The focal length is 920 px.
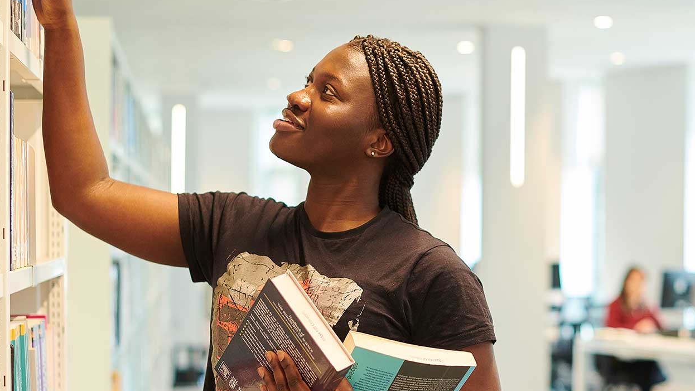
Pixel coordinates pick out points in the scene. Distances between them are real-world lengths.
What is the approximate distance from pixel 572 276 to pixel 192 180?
14.6 ft

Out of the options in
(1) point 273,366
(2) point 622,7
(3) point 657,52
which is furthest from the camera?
(3) point 657,52

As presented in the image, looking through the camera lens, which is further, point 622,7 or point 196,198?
point 622,7

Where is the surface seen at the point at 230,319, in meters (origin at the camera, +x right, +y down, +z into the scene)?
(-0.17, 0.19, 1.37)

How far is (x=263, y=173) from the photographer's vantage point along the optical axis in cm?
1284

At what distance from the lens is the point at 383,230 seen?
4.61ft

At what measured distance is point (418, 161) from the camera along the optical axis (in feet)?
4.86

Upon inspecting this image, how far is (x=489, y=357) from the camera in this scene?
1310 millimetres

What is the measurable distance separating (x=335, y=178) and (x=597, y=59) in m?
7.60

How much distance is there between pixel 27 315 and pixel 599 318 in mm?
7838

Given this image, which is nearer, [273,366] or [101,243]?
[273,366]

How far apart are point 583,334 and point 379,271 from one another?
26.6 feet

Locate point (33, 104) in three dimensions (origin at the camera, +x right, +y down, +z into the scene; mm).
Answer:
(-586, -170, 1729)

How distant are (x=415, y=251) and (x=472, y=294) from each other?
4.2 inches

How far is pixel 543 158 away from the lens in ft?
21.8

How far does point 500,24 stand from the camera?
669 centimetres

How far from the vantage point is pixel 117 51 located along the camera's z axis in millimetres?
3257

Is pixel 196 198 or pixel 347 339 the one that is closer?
pixel 347 339

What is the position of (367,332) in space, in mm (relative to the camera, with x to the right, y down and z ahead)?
(28, 195, 1312)

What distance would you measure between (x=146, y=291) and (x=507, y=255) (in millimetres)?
2820

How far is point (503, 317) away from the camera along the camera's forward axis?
21.7ft

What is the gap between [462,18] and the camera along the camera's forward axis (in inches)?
257

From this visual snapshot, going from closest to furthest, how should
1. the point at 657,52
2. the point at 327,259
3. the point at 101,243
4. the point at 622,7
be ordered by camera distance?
the point at 327,259, the point at 101,243, the point at 622,7, the point at 657,52
